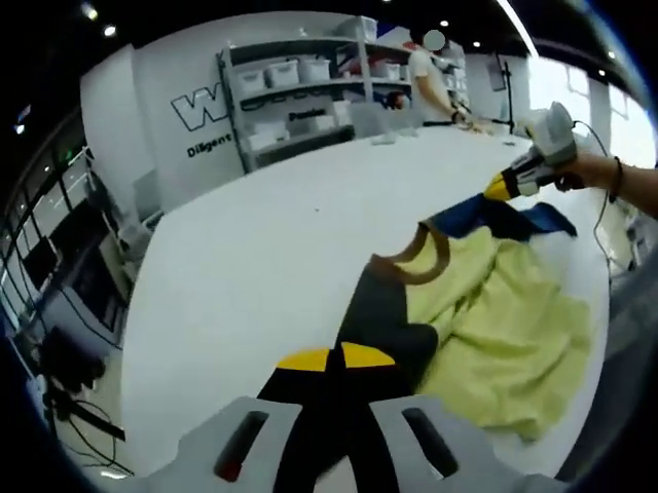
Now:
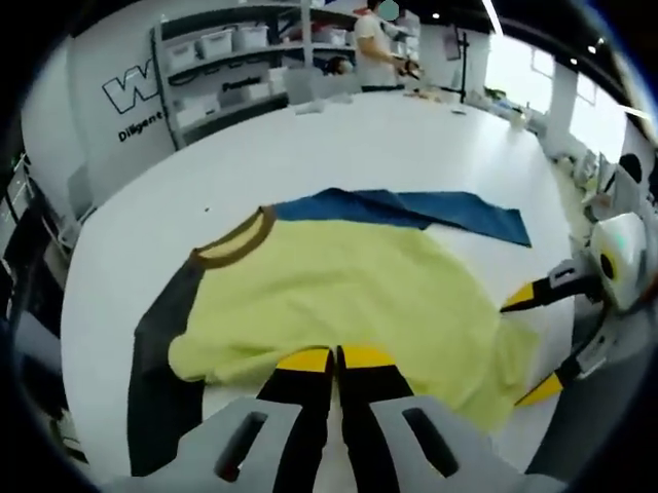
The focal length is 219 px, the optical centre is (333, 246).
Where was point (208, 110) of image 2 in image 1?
[278, 137]
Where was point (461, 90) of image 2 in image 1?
[509, 121]
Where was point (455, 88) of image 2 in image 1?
[504, 120]
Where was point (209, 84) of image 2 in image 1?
[276, 112]
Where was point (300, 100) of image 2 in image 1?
[368, 132]
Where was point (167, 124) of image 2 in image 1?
[236, 146]
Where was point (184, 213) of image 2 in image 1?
[293, 212]
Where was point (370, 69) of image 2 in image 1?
[428, 104]
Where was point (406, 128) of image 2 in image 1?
[468, 159]
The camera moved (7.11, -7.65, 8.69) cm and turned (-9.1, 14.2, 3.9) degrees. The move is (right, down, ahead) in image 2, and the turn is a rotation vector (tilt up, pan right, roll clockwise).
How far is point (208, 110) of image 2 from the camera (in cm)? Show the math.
In image 1: (278, 137)
Lens distortion: too large to triangulate
Estimated depth ~ 151.8 cm
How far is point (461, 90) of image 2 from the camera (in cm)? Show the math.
In image 1: (509, 121)
Lens distortion: too large to triangulate
Estimated depth ~ 128.0 cm
